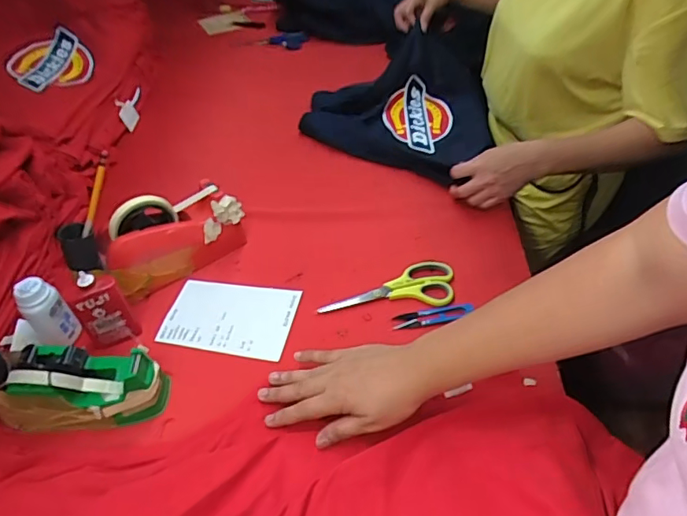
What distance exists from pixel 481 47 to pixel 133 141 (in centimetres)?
78.4

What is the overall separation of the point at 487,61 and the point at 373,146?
291 mm

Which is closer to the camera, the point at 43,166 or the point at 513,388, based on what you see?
the point at 513,388

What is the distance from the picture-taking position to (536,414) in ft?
1.737

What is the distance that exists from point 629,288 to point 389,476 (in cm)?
28.2

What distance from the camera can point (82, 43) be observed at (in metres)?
1.005

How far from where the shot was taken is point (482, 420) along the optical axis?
530mm

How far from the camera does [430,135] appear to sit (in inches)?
36.92

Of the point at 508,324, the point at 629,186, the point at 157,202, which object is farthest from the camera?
the point at 629,186

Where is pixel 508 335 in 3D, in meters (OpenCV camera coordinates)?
(0.145, 0.067, 0.445)

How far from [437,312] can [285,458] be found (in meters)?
0.262

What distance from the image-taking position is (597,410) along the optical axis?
140.1 centimetres

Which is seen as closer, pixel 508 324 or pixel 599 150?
pixel 508 324

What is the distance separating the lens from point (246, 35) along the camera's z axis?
126.6 cm

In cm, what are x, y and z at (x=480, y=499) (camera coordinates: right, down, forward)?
(13.1, 23.1, 48.7)

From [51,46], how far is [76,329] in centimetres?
63.6

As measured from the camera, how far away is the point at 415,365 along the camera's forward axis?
1.594 feet

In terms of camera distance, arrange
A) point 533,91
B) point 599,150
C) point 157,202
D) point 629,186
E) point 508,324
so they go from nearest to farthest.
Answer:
point 508,324 < point 157,202 < point 599,150 < point 533,91 < point 629,186

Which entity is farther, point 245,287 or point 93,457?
point 245,287

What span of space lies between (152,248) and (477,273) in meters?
0.456

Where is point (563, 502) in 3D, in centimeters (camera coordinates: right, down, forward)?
(20.6, 22.8, 47.5)

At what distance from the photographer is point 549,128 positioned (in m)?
0.859

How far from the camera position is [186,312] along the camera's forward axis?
0.670 meters
